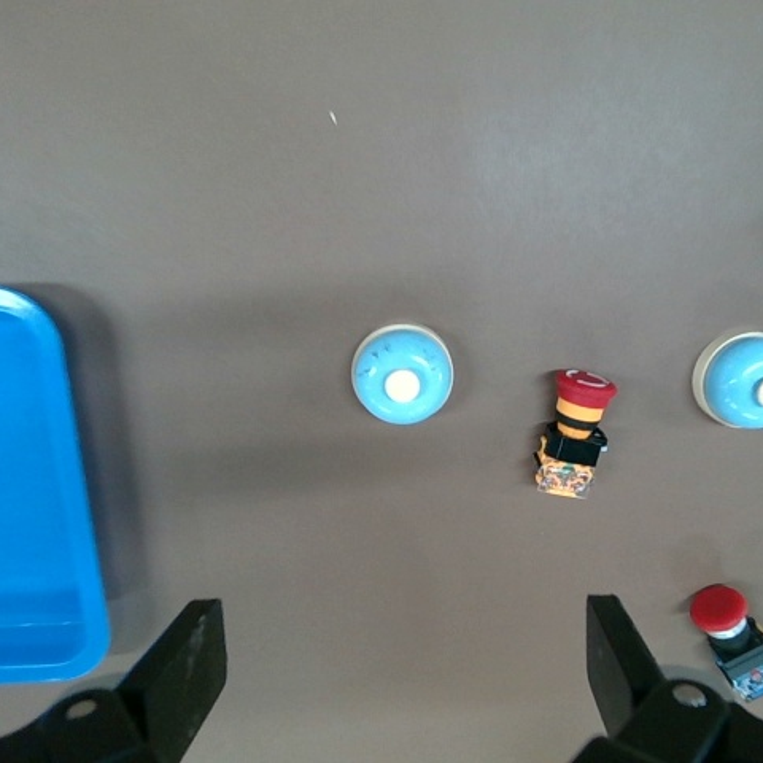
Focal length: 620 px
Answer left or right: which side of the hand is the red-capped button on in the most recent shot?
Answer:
right
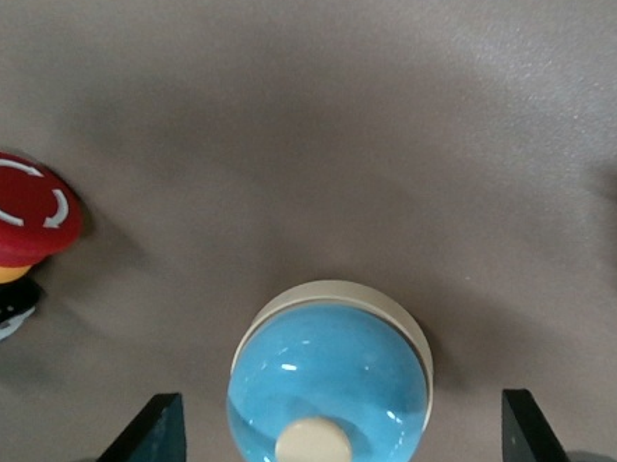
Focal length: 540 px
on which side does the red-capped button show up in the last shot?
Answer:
left
